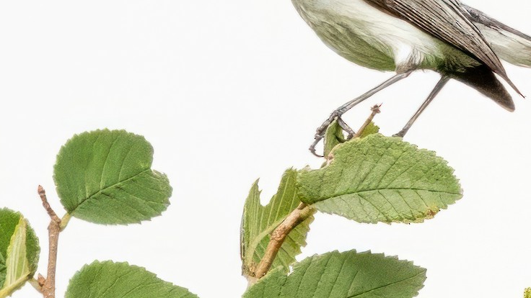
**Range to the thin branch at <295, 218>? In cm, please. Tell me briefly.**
Roughly 22.6cm from the viewpoint.

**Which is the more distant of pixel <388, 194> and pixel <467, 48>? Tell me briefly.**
pixel <467, 48>

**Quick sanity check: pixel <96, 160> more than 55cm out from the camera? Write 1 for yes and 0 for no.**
0

